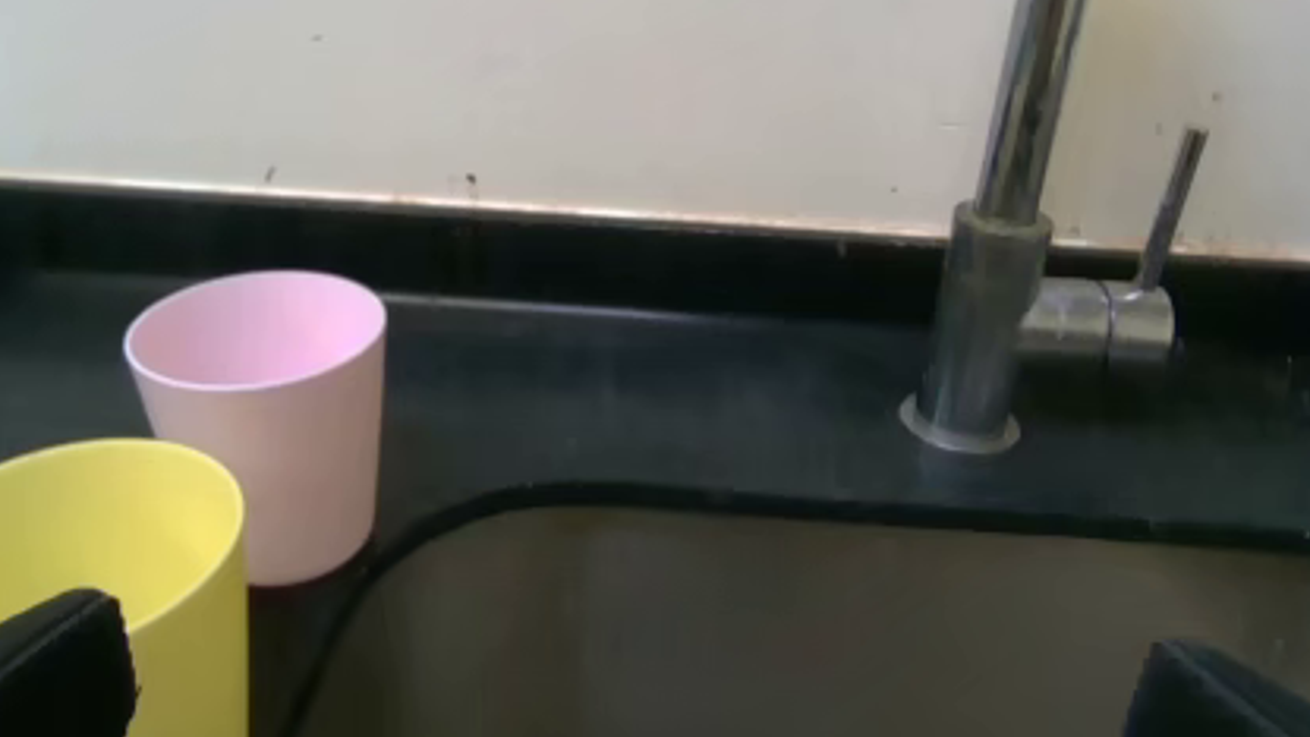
Would the centre of the photo get closer to the yellow cup @ [105, 514] if the yellow cup @ [105, 514] were nudged slightly rightward?
(1) no
(2) yes
=> 2
If you pan a magnifier downward starting at the photo's top edge, which of the yellow cup @ [105, 514] or the pink cup @ [259, 348] does it pass over first?
(1) the pink cup
(2) the yellow cup
=> 1
If y grows downward from the top of the photo, does the pink cup @ [259, 348] have a smaller y than the yellow cup @ [105, 514]?
(1) yes
(2) no
=> 1
